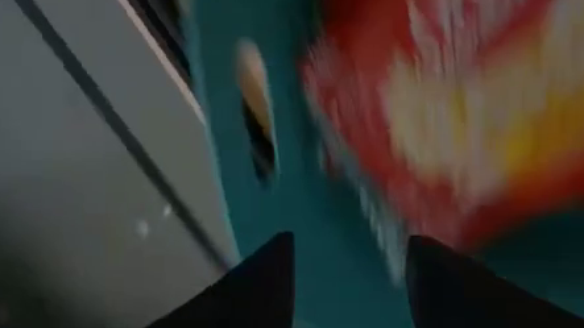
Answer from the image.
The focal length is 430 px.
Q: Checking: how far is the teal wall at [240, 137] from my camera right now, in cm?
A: Approximately 18.6 cm.
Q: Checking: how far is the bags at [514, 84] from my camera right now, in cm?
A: Approximately 15.6 cm.
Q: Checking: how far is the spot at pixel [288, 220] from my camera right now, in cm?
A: Approximately 20.2 cm.
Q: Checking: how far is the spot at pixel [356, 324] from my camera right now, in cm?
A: Approximately 17.1 cm.
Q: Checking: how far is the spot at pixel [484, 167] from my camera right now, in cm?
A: Approximately 17.2 cm.
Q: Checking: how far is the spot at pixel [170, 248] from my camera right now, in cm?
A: Approximately 161.6 cm.
